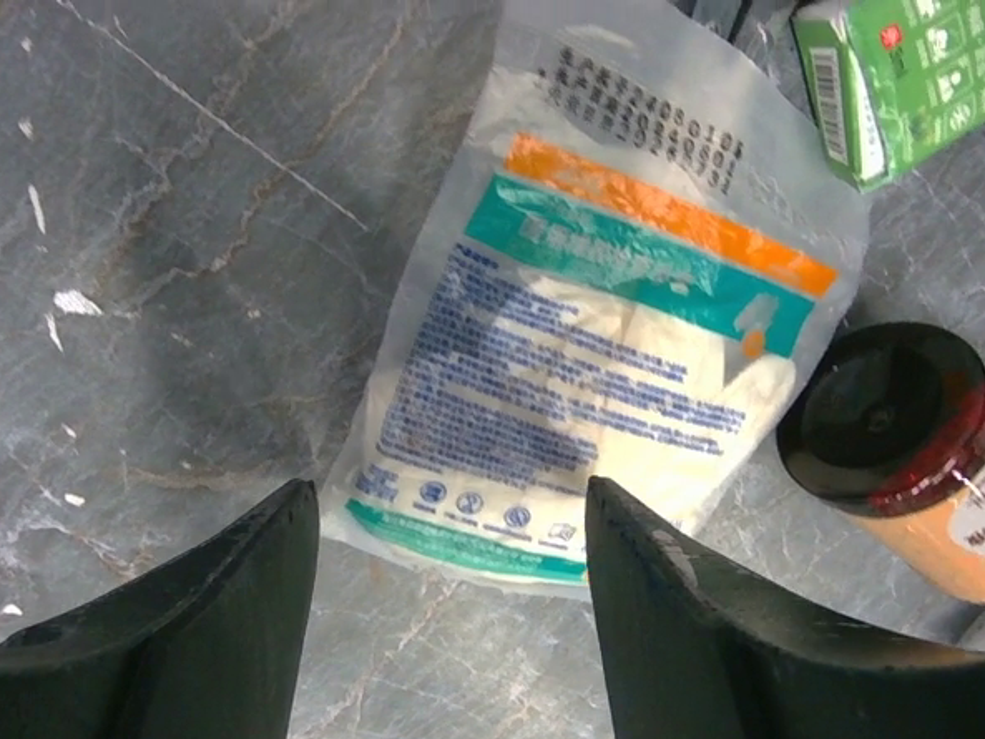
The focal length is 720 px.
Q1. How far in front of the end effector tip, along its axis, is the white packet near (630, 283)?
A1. 1.0 in.

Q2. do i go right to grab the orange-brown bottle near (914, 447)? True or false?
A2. True.

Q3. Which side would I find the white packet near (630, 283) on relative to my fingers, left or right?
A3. Right.

